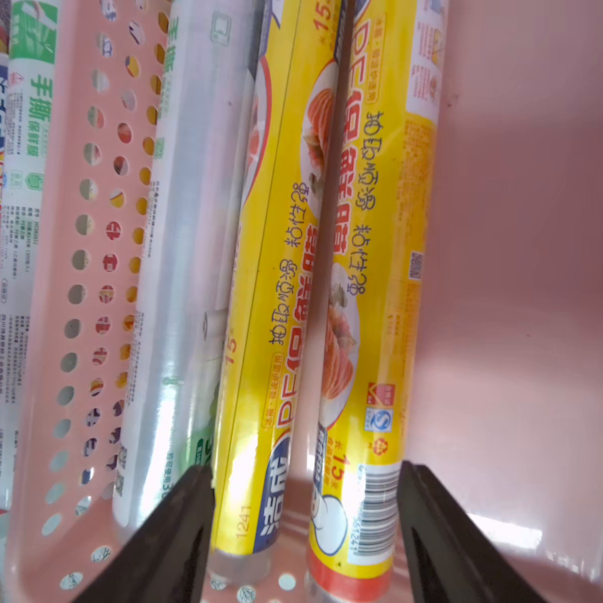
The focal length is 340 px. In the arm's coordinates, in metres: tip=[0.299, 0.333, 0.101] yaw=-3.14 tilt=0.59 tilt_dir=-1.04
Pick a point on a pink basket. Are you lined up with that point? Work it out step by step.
Pink basket: pixel (601, 419)
Spot straight below the gripper: (339, 436)
Gap right in the image ≈ 0.105 m
Gap up in the image ≈ 0.004 m
Image right, in the arm's axes = (cos(yaw), sin(yaw)) = (cos(-3.14), sin(-3.14)) = (-1.000, -0.002)
Image up, in the arm's axes = (-sin(yaw), cos(yaw)) = (0.002, -1.000)
Move = gap right * image right + gap up * image up = 0.105 * (-1.000, -0.002) + 0.004 * (0.002, -1.000) = (-0.105, -0.004) m
New position = tip + move = (0.299, 0.333) + (-0.105, -0.004) = (0.194, 0.329) m
Distance to move = sqrt((-0.105)^2 + (-0.004)^2) = 0.105 m
Lined up (within 0.02 m)? 0.105 >= 0.02, so no
